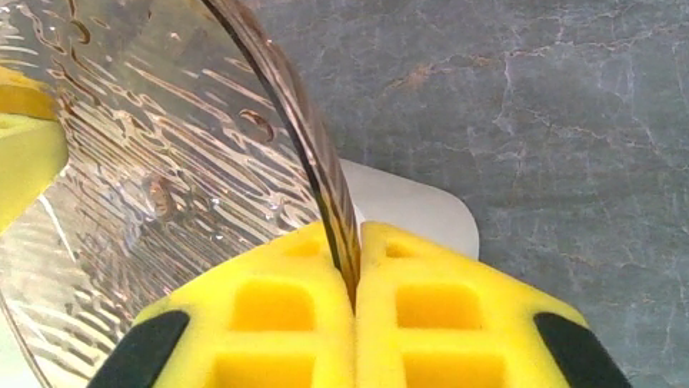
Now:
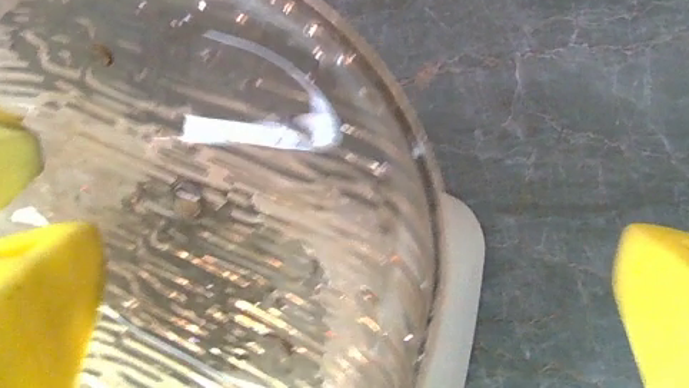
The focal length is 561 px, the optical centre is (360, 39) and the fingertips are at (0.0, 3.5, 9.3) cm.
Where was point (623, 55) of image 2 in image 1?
[607, 51]
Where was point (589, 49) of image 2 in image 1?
[574, 46]
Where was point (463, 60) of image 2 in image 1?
[455, 61]
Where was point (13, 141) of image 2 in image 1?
[38, 131]
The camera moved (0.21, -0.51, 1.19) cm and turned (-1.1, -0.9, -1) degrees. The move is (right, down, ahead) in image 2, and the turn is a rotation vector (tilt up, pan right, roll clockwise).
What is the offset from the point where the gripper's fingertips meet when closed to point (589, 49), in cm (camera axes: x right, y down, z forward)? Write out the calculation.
Same point in image 1: (574, 46)
Lens distortion: small, but the point shifts too little to triangulate reliably
Estimated depth ≈ 31.3 cm
Right of the camera = (x - centre x) · depth / focal length = (589 - 360) · 31.3 / 561 = 12.8 cm
Down from the camera = (y - centre y) · depth / focal length = (49 - 39) · 31.3 / 561 = 0.6 cm
From the fingertips = (right, down, depth) - fingertips = (12.8, 0.6, 31.3) - (0.0, 3.5, 9.3) = (12.8, -2.9, 22.0) cm
Between the fingers? no
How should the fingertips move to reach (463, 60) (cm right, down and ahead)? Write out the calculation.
Same point in image 1: (455, 61)
Lens distortion: small
With the camera's turn undone = (455, 61) rotated by (1.1, 0.9, 1) degrees = (464, 52)
Parallax in y = 52 - 60 = -8 px, too small to triangulate
Estimated depth ≈ 35.2 cm
Right of the camera = (x - centre x) · depth / focal length = (463 - 360) · 35.2 / 561 = 6.5 cm
Down from the camera = (y - centre y) · depth / focal length = (60 - 39) · 35.2 / 561 = 1.3 cm
From the fingertips = (right, down, depth) - fingertips = (6.5, 1.3, 35.2) - (0.0, 3.5, 9.3) = (6.5, -2.2, 25.9) cm
Between the fingers? no
